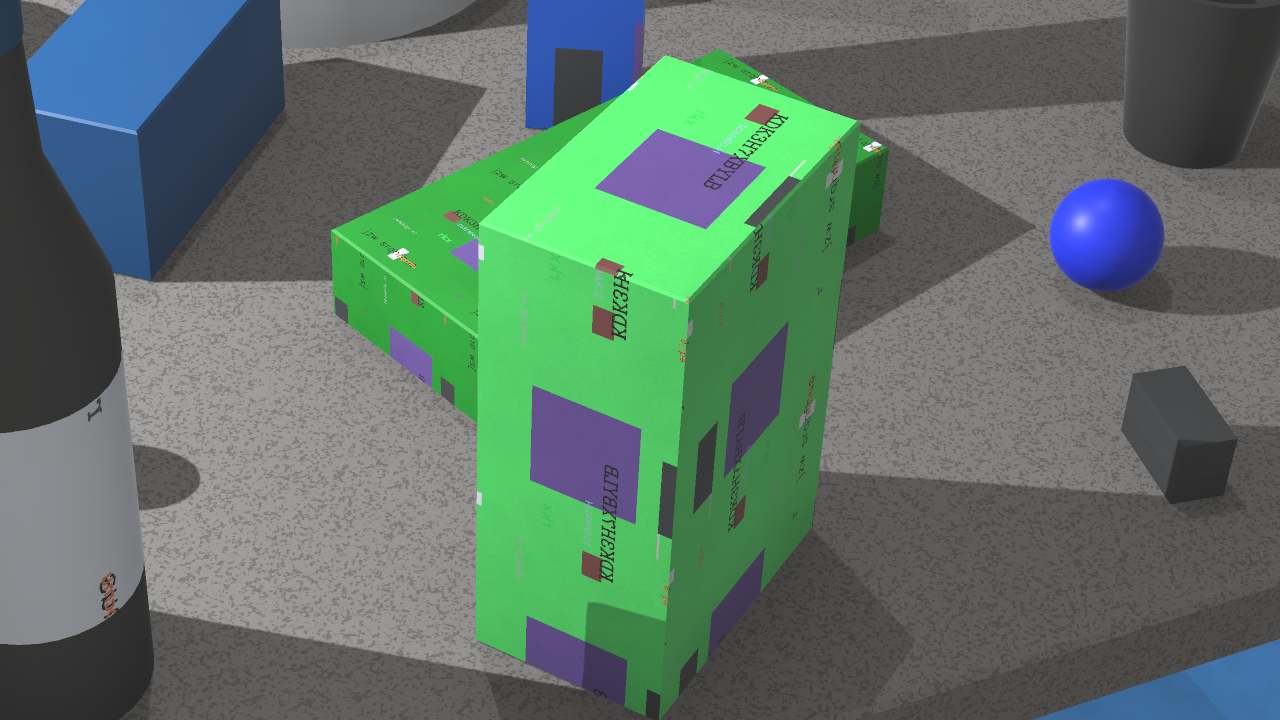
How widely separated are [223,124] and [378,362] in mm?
122

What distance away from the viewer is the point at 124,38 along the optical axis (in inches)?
34.86

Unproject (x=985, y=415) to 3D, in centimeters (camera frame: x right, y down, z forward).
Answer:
(11.5, 1.8, 84.4)

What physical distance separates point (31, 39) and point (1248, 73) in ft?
1.54

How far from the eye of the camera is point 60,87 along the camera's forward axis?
0.86 metres

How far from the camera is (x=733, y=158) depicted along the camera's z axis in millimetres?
683

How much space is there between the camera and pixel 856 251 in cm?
91.2

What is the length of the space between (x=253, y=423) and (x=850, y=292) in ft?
0.71

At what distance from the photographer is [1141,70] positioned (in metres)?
0.95

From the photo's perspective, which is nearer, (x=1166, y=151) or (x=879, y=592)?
(x=879, y=592)

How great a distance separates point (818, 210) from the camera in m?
0.69

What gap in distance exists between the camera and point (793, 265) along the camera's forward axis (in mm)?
693

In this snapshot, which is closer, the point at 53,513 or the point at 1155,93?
the point at 53,513

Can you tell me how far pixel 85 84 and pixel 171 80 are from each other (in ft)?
0.10

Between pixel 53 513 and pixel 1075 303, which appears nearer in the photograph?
pixel 53 513

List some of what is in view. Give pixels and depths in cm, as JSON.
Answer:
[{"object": "box", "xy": [656, 377], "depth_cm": 65.3}, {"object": "block", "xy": [1178, 434], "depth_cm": 80.3}]

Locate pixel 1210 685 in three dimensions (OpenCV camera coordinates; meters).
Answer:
(0.390, 0.223, 1.735)

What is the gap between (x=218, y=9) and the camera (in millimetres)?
903
